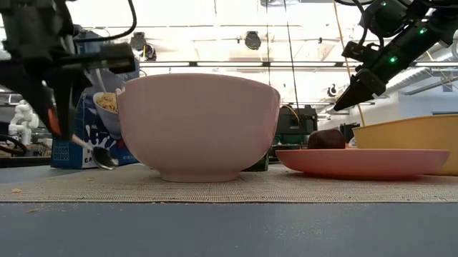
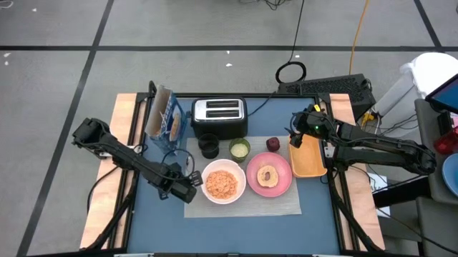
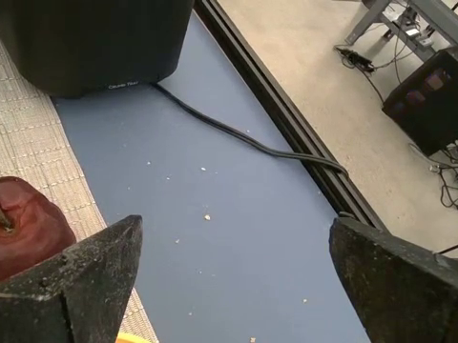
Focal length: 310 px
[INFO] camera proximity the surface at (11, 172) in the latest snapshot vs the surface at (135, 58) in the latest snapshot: The surface at (11, 172) in the latest snapshot
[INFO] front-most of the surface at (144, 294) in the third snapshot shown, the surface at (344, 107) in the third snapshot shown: The surface at (144, 294) in the third snapshot shown
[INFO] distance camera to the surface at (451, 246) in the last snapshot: 1.70 meters
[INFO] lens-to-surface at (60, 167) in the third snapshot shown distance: 0.23 meters
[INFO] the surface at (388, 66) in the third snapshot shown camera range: 2.52 meters
